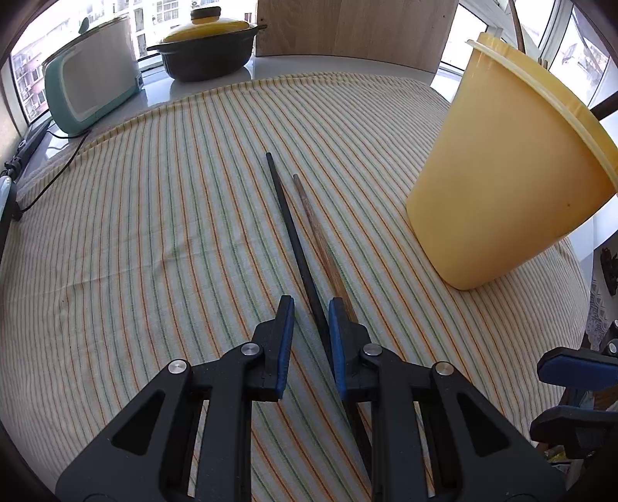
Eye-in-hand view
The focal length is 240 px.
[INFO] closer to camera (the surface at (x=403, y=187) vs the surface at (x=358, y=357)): the surface at (x=358, y=357)
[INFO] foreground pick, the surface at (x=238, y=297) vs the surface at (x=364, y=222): the surface at (x=238, y=297)
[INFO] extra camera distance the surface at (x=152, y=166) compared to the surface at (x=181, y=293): 4.8 centimeters
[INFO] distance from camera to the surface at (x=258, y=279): 13.6 centimeters
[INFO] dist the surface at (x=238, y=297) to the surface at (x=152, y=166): 14.7 centimeters
